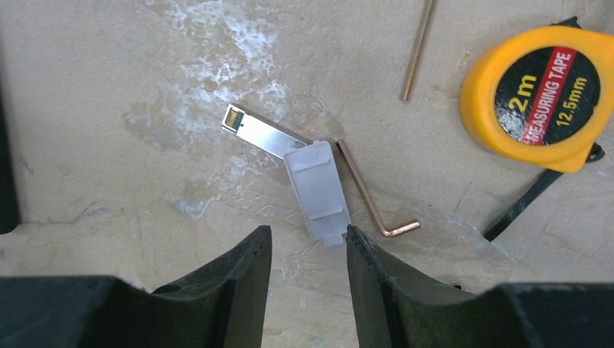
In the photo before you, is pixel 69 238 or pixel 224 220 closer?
pixel 224 220

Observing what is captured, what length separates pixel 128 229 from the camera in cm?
20.0

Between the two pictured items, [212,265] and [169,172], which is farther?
[169,172]

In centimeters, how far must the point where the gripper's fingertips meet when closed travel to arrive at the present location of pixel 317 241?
3.7

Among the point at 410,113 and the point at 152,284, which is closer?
the point at 410,113

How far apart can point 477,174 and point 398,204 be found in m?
0.043

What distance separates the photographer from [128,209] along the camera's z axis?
0.645ft

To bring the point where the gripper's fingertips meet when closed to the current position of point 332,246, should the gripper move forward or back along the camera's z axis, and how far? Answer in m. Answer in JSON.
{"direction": "forward", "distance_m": 0.034}

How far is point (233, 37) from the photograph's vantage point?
16.1cm

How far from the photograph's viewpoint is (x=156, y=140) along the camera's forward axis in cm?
18.2

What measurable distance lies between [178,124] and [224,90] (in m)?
0.034

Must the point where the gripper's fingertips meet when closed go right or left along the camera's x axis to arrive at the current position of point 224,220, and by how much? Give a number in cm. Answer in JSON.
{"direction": "left", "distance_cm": 5.1}

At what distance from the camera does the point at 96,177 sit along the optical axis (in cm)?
19.4

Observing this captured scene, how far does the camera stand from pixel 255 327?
0.339 feet

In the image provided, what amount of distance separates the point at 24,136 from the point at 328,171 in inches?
7.54

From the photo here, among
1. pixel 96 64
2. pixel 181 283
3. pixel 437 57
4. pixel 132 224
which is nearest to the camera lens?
pixel 181 283

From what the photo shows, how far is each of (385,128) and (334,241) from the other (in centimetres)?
6.9

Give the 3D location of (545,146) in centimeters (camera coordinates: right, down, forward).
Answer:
(10.0, -1.4, 13.3)

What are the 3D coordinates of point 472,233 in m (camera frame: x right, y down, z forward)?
(0.086, 0.030, 0.169)

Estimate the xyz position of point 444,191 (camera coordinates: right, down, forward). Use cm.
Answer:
(6.9, 0.7, 16.6)

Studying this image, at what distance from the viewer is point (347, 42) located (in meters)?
0.153

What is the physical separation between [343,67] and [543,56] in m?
0.084

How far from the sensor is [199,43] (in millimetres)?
164

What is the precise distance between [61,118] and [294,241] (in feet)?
0.519

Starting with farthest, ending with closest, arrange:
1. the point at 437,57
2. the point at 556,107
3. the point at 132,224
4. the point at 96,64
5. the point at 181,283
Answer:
1. the point at 132,224
2. the point at 96,64
3. the point at 437,57
4. the point at 556,107
5. the point at 181,283

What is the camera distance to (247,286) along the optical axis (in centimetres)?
8.8

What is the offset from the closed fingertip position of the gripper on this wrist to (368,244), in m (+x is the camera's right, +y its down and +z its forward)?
(0.022, -0.002, -0.036)
